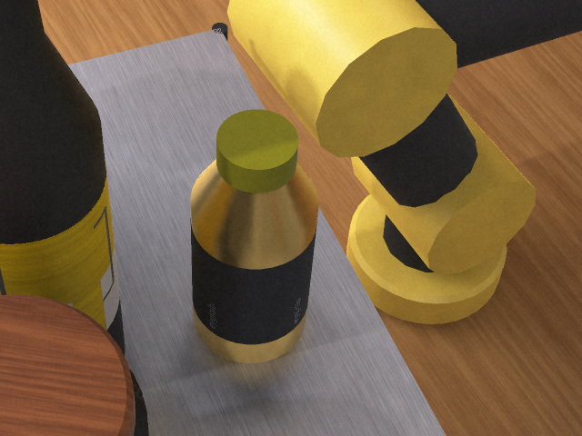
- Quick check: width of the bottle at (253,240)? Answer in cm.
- 4.8 cm
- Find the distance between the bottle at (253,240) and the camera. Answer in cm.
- 43.4 cm
